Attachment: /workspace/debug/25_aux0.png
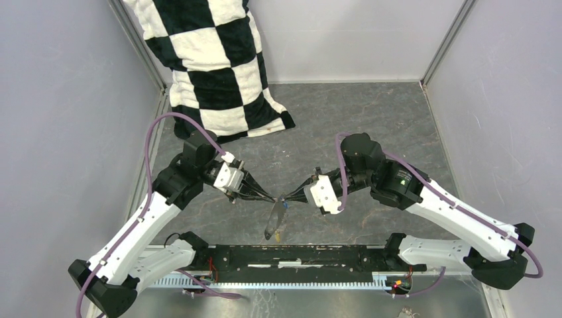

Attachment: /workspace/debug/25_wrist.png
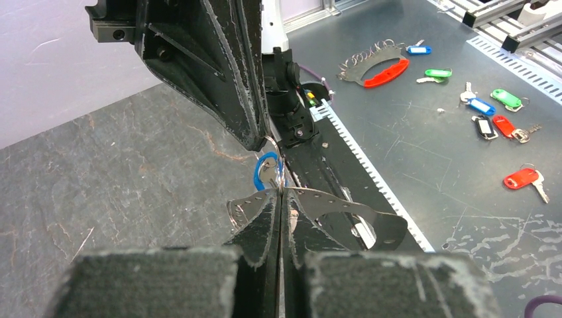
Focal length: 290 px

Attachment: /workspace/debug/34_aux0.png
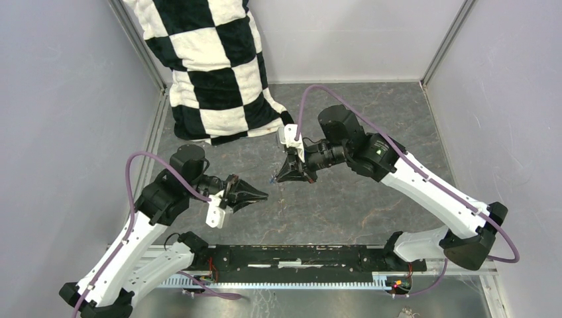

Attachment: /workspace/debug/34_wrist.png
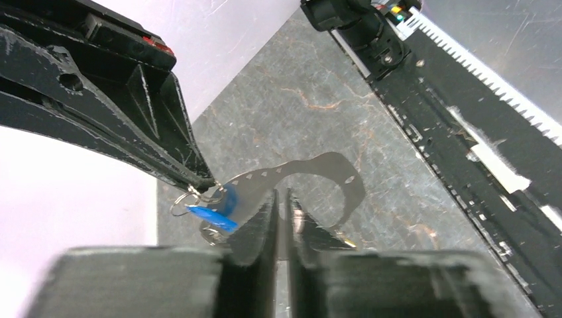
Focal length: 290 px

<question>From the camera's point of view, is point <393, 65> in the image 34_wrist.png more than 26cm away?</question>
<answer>Yes.</answer>
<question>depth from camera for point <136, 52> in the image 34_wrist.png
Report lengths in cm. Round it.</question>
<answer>~16cm.</answer>
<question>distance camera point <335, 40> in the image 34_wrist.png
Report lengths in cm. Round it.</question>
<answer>~59cm.</answer>
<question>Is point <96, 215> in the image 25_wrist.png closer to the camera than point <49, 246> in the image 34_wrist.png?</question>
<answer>Yes.</answer>
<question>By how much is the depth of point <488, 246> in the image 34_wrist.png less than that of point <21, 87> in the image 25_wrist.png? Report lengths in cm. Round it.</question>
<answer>34cm.</answer>
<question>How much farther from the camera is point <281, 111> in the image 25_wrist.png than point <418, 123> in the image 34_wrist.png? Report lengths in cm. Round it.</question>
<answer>14cm.</answer>
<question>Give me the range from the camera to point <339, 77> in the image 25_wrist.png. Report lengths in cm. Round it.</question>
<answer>~62cm.</answer>
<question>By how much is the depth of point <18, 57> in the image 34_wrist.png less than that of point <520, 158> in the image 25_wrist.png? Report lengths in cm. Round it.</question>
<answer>33cm.</answer>
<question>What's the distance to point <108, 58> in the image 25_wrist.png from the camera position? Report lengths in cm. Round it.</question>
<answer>~68cm.</answer>
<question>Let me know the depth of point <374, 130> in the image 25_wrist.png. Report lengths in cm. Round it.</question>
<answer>~52cm.</answer>
